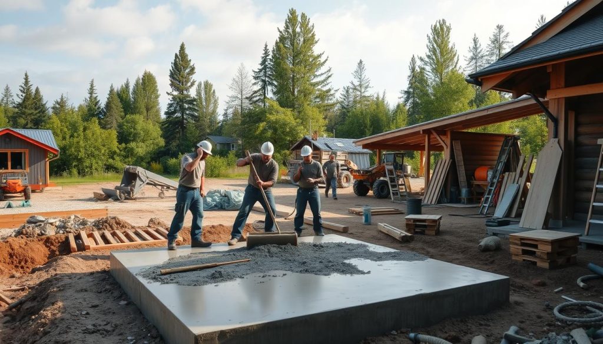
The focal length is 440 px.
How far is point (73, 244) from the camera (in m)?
7.67
